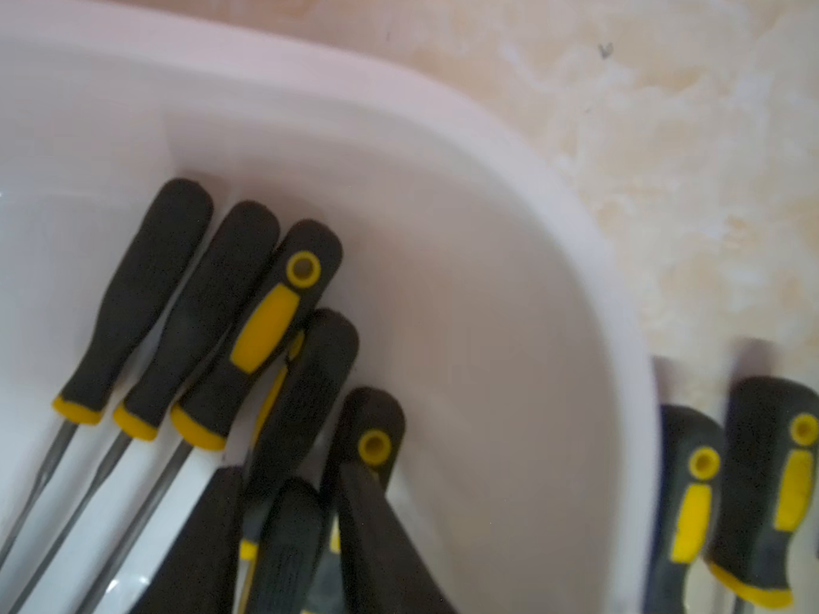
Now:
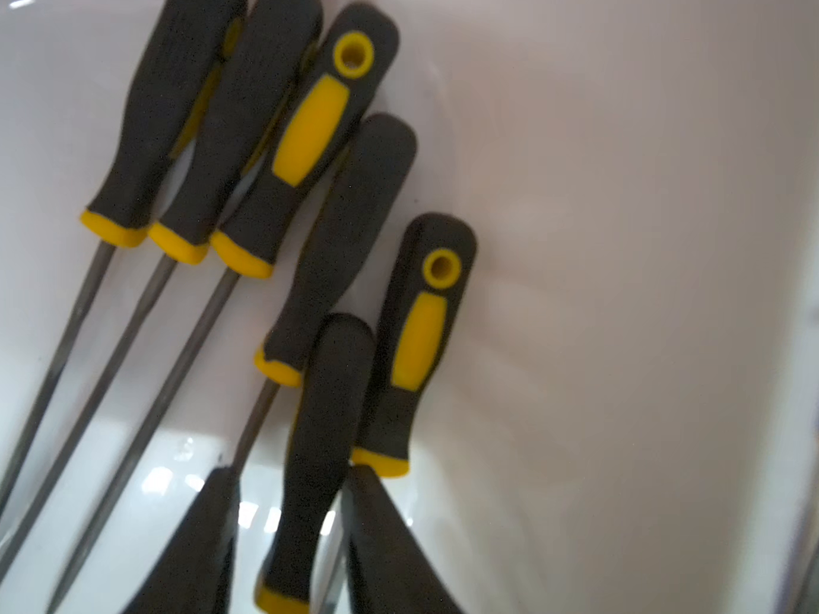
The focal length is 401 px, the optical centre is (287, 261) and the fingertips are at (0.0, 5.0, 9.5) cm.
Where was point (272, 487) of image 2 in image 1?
out of view
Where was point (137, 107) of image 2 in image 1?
[110, 310]
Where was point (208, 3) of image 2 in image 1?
[182, 227]
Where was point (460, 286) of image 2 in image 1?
[390, 461]
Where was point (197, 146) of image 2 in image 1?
[163, 338]
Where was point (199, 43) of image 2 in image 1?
[173, 258]
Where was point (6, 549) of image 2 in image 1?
out of view
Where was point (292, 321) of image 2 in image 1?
[249, 502]
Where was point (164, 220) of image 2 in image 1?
[128, 403]
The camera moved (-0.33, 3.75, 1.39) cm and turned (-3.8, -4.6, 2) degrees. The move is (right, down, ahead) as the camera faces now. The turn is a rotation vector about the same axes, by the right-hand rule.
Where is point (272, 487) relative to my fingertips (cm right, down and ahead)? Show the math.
In image 1: out of view, so can't triangulate
Estimated depth ≈ 11.6 cm
Right of the camera ≈ -0.4 cm
Down from the camera ≈ 6.2 cm
Offset = (right, down, depth) - fingertips = (-0.4, 6.2, 11.6) - (0.0, 5.0, 9.5) = (-0.4, 1.2, 2.1) cm
If I closed now, would that point be between the fingertips? no
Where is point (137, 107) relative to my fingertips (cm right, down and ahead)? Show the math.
In image 1: (110, 310)
Lens distortion: small
With the camera's turn undone = (110, 310) rotated by (3.8, 4.6, -2) degrees = (149, 287)
Parallax in y = 287 - 107 = 180 px
Pixels from centre = 287 - 261 = 26 px
Depth = (focal length · move down - pixels from centre · move ahead) / parallax = (401 · 3.75 - 26 · 1.39) / 180 = (1503.75 - 36.14) / 180 = 1467.61 / 180 = 8.2 cm
Right of the camera ≈ -3.0 cm
Down from the camera ≈ -2.9 cm
Offset = (right, down, depth) - fingertips = (-3.0, -2.9, 8.2) - (0.0, 5.0, 9.5) = (-3.0, -7.9, -1.3) cm
If I closed now, would that point be between the fingertips? no
